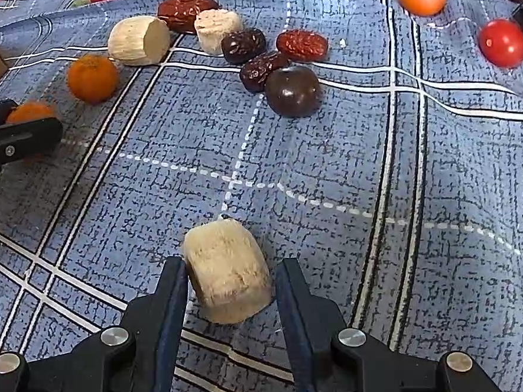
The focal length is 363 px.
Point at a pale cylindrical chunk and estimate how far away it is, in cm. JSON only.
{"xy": [225, 285], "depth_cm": 10.5}
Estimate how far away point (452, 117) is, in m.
0.15
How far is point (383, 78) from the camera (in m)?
0.18
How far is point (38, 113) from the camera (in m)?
0.19
